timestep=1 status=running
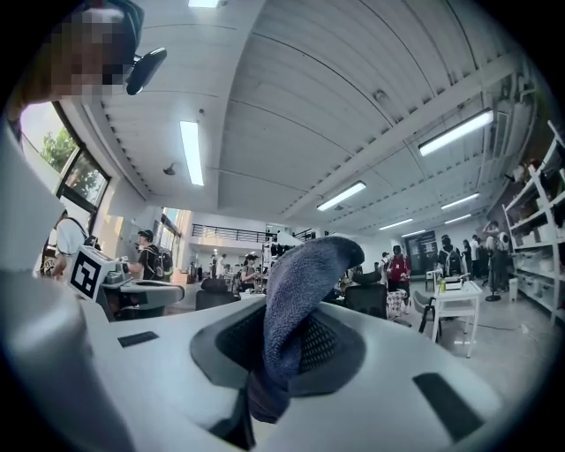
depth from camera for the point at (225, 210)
~355 centimeters
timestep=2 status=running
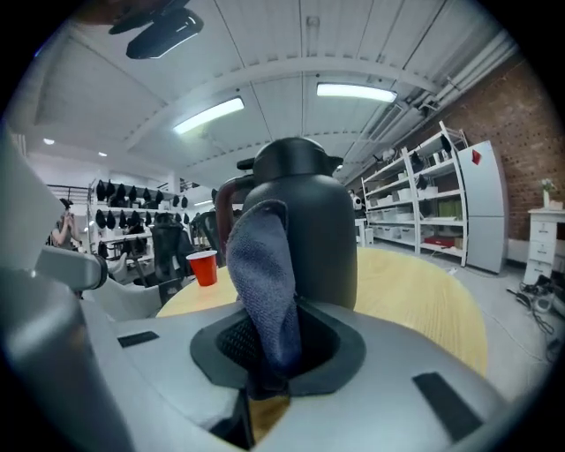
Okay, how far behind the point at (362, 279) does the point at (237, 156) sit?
~319 centimeters
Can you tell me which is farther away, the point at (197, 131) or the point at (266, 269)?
the point at (197, 131)
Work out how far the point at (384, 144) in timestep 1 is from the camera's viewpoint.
~139 centimeters
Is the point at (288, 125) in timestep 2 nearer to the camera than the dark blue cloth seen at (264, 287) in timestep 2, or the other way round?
the dark blue cloth seen at (264, 287) in timestep 2
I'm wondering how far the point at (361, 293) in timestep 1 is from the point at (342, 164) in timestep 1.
~202 centimeters
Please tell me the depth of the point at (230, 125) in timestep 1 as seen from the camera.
~139 centimeters
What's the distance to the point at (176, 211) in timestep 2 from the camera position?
~259 centimeters
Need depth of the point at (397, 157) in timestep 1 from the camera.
~169 centimeters
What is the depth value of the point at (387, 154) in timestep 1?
~167 centimeters
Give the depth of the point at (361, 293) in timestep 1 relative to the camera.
~137 centimeters
